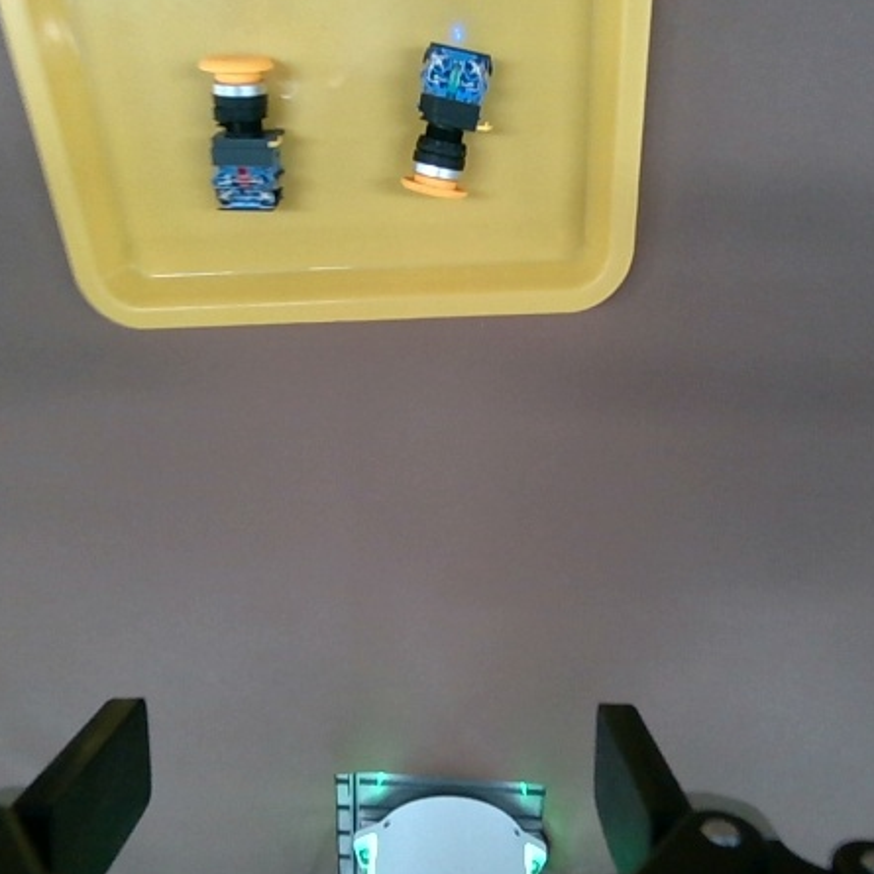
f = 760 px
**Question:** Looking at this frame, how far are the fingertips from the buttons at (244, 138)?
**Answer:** 34.9 centimetres

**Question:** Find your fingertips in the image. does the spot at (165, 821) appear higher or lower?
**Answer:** lower

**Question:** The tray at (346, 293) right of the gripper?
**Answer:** no

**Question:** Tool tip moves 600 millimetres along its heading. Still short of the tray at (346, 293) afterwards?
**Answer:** no

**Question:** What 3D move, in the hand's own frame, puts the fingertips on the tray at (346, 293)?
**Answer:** left by 3.8 centimetres; up by 11.6 centimetres; forward by 32.2 centimetres

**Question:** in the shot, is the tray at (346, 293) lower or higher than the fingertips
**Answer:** higher

